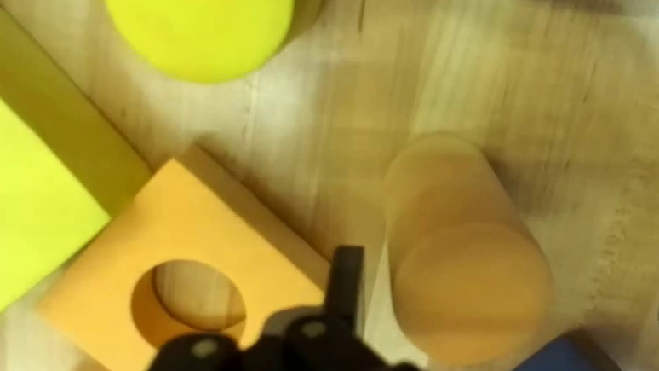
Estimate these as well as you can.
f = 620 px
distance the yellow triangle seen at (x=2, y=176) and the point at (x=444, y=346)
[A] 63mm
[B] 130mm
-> B
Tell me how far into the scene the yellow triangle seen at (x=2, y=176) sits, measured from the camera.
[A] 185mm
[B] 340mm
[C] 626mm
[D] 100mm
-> A
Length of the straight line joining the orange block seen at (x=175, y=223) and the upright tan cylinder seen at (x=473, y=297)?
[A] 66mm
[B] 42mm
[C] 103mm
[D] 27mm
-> C
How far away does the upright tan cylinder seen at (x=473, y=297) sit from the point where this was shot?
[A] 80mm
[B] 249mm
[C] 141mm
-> C
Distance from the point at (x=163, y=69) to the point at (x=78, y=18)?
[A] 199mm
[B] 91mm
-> B
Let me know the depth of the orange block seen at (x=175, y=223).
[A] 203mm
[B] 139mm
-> A
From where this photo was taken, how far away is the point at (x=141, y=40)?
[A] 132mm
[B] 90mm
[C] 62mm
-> A
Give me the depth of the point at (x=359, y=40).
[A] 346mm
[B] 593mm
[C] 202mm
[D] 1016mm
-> C
